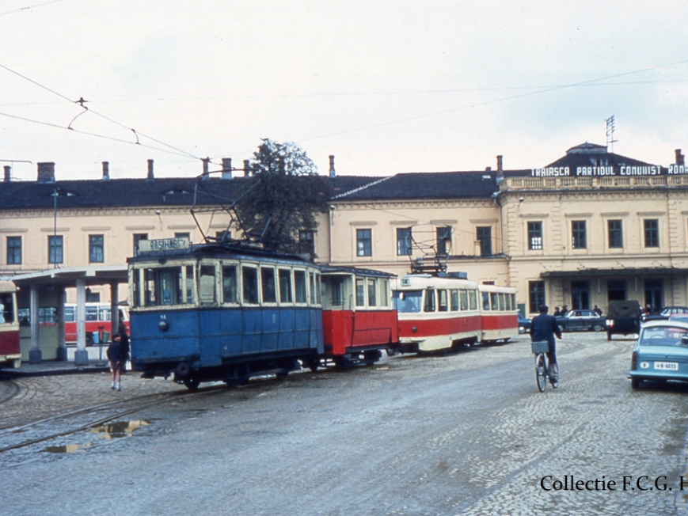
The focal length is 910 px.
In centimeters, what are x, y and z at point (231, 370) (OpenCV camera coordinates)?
(-259, 260, 2098)

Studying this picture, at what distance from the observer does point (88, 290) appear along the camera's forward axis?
191 feet

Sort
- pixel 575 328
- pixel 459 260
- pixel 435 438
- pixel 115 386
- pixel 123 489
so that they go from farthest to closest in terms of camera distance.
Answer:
pixel 459 260 > pixel 575 328 > pixel 115 386 > pixel 435 438 > pixel 123 489

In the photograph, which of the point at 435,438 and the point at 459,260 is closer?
the point at 435,438

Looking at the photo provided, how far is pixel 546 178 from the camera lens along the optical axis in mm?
64472

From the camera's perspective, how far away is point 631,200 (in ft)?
213

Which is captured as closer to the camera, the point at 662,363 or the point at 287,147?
the point at 662,363

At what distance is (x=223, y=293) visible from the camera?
64.9 ft

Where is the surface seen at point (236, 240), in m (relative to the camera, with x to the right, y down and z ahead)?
(-2.55, -0.40, 21.62)

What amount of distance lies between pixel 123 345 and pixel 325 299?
22.0 ft

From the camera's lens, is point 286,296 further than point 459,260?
No

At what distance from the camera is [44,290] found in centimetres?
3224

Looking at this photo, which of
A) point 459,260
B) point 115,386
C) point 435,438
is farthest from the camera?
point 459,260

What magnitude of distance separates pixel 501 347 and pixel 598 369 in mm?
17158

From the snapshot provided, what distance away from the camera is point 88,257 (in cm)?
6825

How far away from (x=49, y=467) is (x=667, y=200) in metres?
60.9

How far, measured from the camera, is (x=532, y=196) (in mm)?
64560

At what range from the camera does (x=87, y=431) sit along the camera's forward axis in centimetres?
1364

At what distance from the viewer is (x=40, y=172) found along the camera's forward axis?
72621 millimetres

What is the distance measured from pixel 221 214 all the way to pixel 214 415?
55.8m

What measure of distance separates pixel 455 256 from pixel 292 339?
1771 inches

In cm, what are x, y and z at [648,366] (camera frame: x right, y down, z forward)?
(621, 220, 1834)

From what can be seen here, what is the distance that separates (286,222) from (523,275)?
17.6 metres
